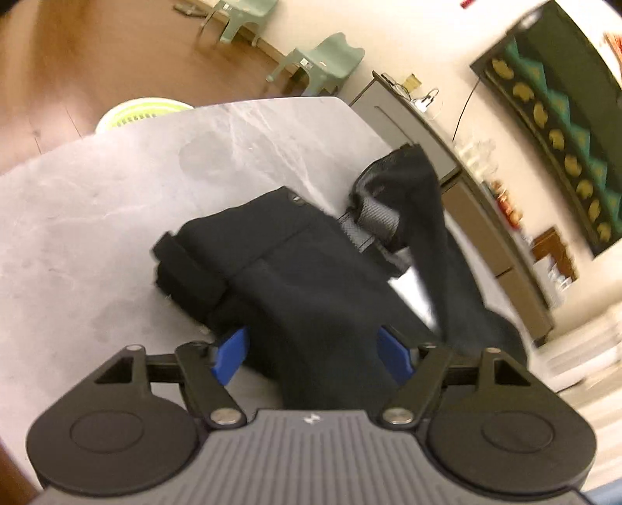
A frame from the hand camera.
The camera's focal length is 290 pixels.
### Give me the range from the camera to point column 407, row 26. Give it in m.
Roughly 1.238m.

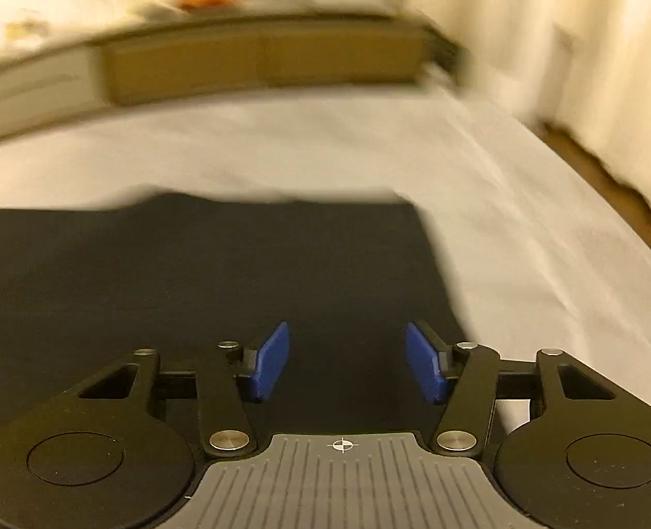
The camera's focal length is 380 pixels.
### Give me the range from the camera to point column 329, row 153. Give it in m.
Roughly 0.348m.

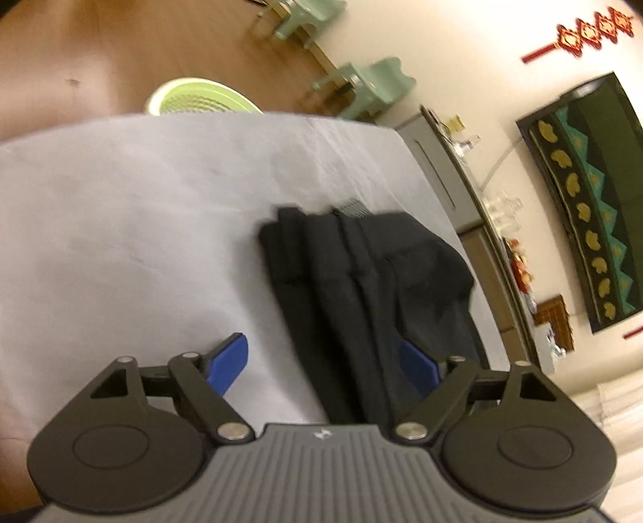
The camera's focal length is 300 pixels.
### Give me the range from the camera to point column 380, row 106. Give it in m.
Roughly 1.523m.

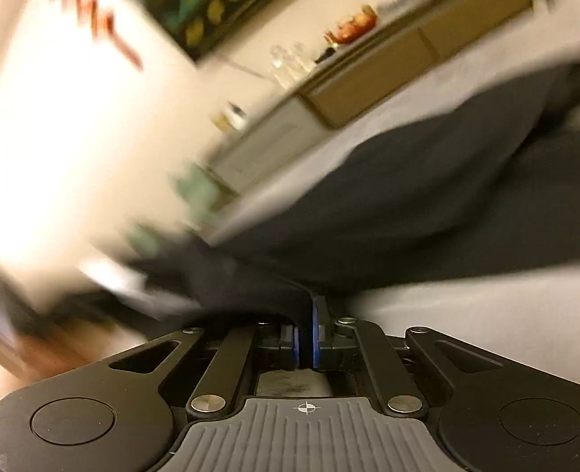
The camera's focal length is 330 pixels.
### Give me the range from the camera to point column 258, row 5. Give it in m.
Roughly 1.410m.

